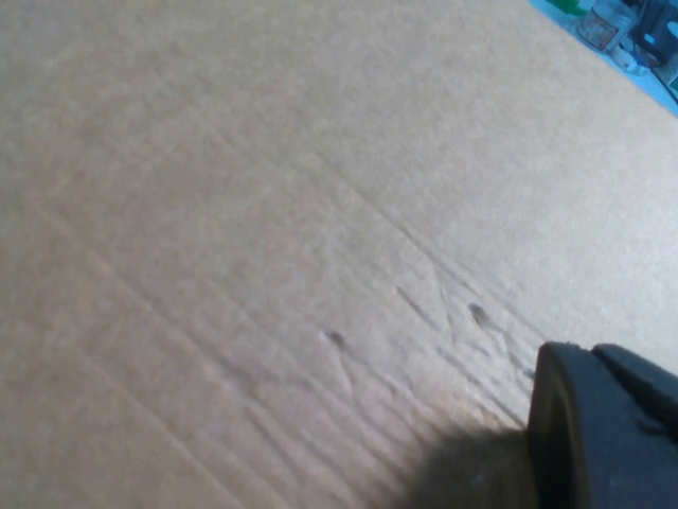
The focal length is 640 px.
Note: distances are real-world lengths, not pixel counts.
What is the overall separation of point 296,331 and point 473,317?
0.050 metres

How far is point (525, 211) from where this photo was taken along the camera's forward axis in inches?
7.88

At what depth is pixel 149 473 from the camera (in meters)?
0.109

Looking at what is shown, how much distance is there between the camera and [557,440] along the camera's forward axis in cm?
10.1

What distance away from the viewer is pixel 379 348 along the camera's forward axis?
0.144 metres

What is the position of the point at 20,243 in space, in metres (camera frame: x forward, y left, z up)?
(0.126, 0.062, 0.003)

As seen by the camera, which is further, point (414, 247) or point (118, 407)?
point (414, 247)

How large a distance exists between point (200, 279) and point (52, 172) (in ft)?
0.129

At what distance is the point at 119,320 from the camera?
124 mm

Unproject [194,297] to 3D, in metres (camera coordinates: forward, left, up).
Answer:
(0.133, 0.030, -0.007)

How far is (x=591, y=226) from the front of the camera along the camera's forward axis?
0.687 ft

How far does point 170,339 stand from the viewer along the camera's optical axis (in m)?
0.125

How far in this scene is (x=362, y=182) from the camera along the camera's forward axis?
17.8 cm

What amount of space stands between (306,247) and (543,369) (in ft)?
0.212

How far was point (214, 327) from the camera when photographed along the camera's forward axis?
0.429 feet

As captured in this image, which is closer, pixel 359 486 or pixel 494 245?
pixel 359 486

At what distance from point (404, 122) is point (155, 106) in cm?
7.8

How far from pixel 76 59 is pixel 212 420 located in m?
0.100

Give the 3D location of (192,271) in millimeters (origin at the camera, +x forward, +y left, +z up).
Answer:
(137, 31, -2)

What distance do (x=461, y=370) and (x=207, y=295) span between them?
6.1 cm

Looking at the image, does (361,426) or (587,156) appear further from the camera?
(587,156)

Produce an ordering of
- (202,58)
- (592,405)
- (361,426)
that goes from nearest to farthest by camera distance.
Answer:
(592,405) → (361,426) → (202,58)

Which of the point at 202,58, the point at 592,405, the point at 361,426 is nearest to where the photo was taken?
the point at 592,405
